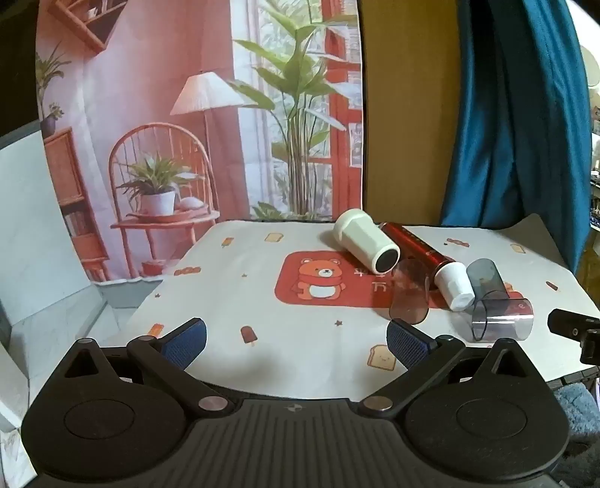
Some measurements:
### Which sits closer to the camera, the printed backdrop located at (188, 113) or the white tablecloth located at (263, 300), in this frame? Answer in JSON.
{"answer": "white tablecloth"}

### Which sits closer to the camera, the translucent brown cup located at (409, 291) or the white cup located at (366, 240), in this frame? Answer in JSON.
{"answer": "translucent brown cup"}

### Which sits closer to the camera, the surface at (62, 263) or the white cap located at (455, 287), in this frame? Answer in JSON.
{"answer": "white cap located at (455, 287)"}

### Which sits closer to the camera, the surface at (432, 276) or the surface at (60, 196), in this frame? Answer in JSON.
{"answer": "surface at (432, 276)"}

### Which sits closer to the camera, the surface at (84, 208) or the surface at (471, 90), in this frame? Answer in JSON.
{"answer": "surface at (471, 90)"}

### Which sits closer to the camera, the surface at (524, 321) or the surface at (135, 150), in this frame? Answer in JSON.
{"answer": "surface at (524, 321)"}

